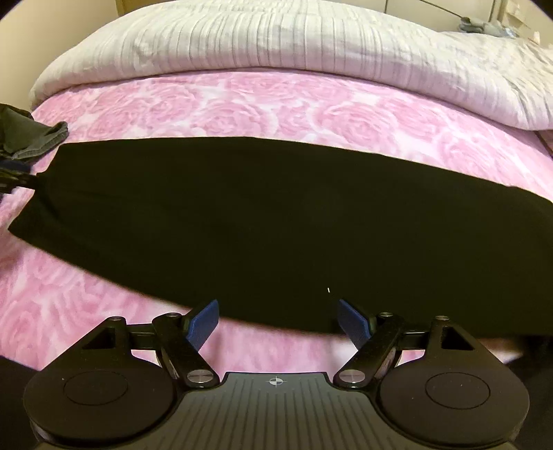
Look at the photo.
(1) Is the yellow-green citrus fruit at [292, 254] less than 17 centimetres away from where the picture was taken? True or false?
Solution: not found
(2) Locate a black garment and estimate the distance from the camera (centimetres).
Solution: [241, 215], 23.8 centimetres
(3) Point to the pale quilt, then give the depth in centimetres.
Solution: [276, 37], 38.2 centimetres
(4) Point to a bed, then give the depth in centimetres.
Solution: [241, 103], 36.7 centimetres
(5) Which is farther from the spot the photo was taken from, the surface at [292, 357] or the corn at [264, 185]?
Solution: no corn visible
